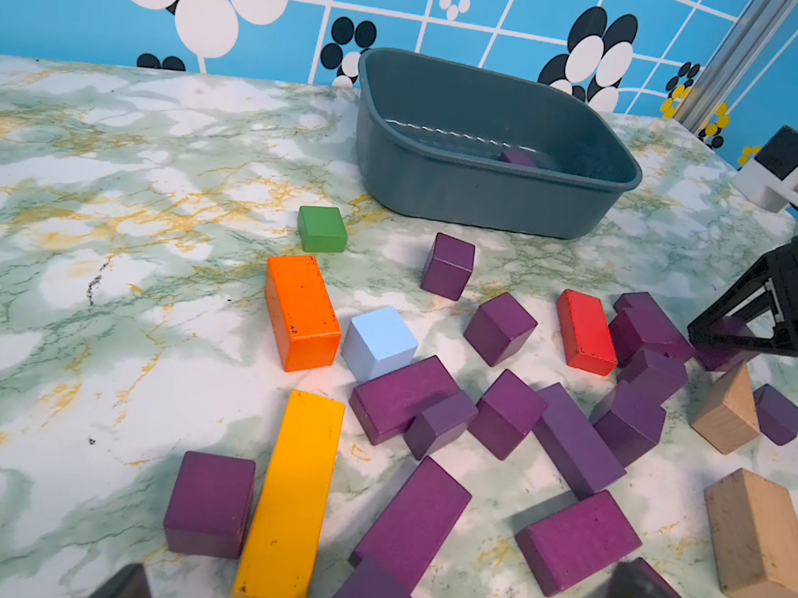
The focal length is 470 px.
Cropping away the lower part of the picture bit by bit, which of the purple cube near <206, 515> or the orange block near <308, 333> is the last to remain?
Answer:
the orange block
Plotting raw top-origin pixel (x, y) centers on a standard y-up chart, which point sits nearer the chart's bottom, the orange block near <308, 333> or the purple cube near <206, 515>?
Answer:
the orange block
